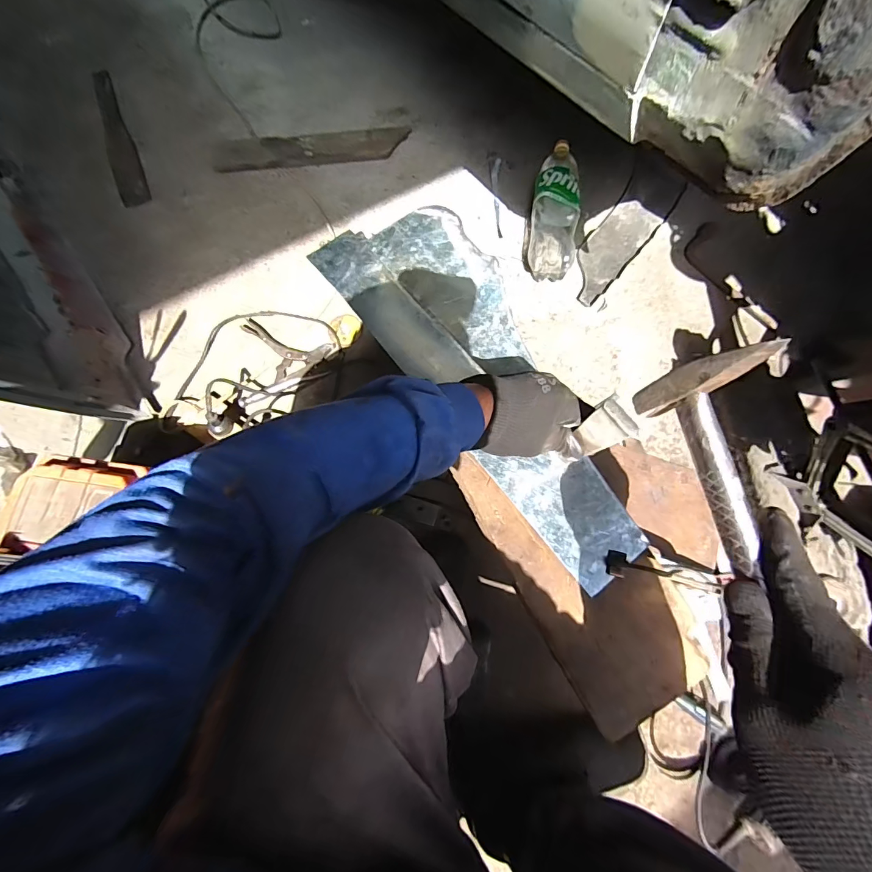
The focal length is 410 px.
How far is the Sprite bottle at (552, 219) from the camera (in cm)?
88.4
